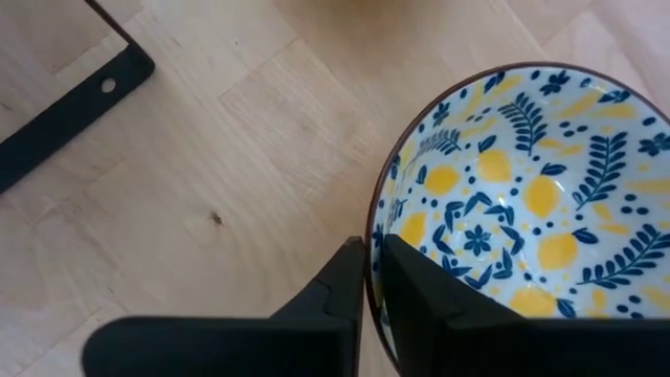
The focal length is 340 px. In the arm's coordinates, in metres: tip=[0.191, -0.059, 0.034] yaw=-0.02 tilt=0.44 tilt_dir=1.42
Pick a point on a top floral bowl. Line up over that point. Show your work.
Top floral bowl: pixel (521, 193)
Where the gripper would land: (353, 240)
Gap right in the picture ~ 0.065 m
Gap up in the picture ~ 0.020 m
Picture right, in the arm's axes = (cos(yaw), sin(yaw)) = (cos(-0.02), sin(-0.02)) = (1.000, -0.020)
Picture up, in the arm's axes = (-sin(yaw), cos(yaw)) = (0.020, 1.000)
Move = gap right * picture right + gap up * picture up = 0.065 * (1.000, -0.020) + 0.020 * (0.020, 1.000) = (0.065, 0.019) m
Goal = tip + move = (0.191, -0.059) + (0.065, 0.019) = (0.256, -0.040) m
Distance to move = sqrt(0.065**2 + 0.019**2) = 0.068 m
Lined up to begin with (within 0.02 m)? 0.068 >= 0.02, so no
